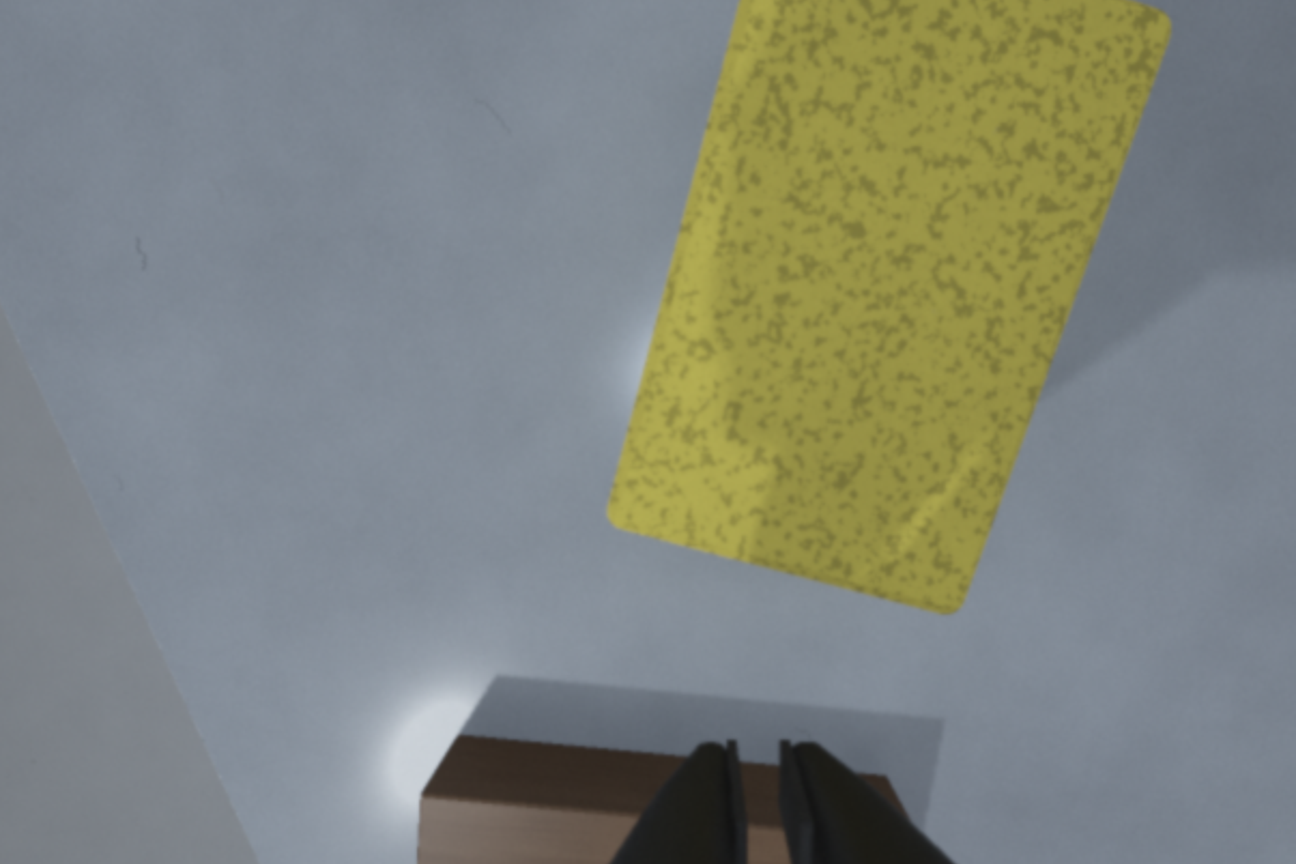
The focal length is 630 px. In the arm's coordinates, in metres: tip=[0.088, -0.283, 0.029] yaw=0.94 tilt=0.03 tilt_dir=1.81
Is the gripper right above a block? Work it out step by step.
Block: pixel (551, 847)
Spot straight below the gripper: (727, 631)
Error right in the picture ≈ -0.039 m
Error up in the picture ≈ -0.038 m
Picture right, in the arm's axes = (cos(yaw), sin(yaw)) = (cos(0.94), sin(0.94)) = (0.590, 0.808)
Picture up, in the arm's axes = (-sin(yaw), cos(yaw)) = (-0.808, 0.590)
Move = error right × picture right + error up × picture up = -0.039 × (0.590, 0.808) + (-0.038) × (-0.808, 0.590) = (0.008, -0.054) m
Target = tip + move = (0.088, -0.283) + (0.008, -0.054) = (0.096, -0.337) m
Length of the move = √(0.008² + (-0.054)²) = 0.055 m
Lined up (within 0.02 m)? 0.055 ≥ 0.02, so no
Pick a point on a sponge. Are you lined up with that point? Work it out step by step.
Sponge: pixel (880, 271)
Spot straight below the gripper: (727, 631)
Error right in the picture ≈ 0.020 m
Error up in the picture ≈ 0.074 m
Picture right, in the arm's axes = (cos(yaw), sin(yaw)) = (cos(0.94), sin(0.94)) = (0.590, 0.808)
Picture up, in the arm's axes = (-sin(yaw), cos(yaw)) = (-0.808, 0.590)
Move = error right × picture right + error up × picture up = 0.020 × (0.590, 0.808) + 0.074 × (-0.808, 0.590) = (-0.048, 0.060) m
Target = tip + move = (0.088, -0.283) + (-0.048, 0.060) = (0.040, -0.223) m
Length of the move = √((-0.048)² + 0.060²) = 0.077 m
Lined up (within 0.02 m)? 0.077 ≥ 0.02, so no
